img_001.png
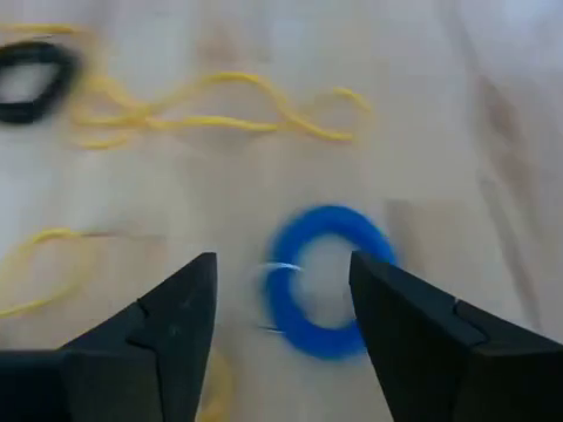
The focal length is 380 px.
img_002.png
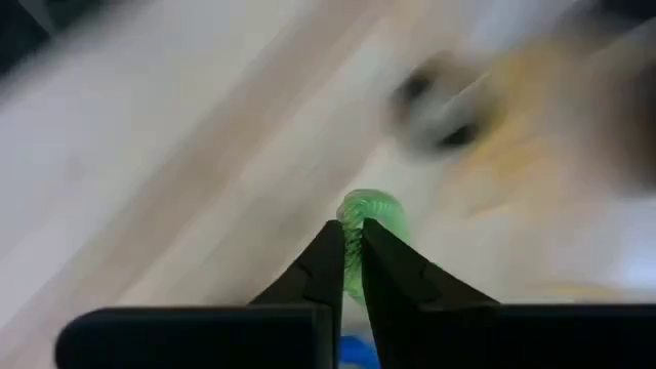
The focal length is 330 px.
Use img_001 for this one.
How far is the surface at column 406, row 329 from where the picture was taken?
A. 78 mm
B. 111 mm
A
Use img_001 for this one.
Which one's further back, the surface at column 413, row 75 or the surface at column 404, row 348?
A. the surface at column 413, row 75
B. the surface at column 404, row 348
A
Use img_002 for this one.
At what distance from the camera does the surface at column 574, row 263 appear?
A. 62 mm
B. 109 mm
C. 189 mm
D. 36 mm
C
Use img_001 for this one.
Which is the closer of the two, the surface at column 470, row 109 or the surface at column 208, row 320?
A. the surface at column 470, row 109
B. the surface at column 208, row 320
B
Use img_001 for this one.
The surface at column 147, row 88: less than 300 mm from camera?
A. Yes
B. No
A
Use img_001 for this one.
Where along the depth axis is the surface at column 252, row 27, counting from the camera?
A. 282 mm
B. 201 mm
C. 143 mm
B
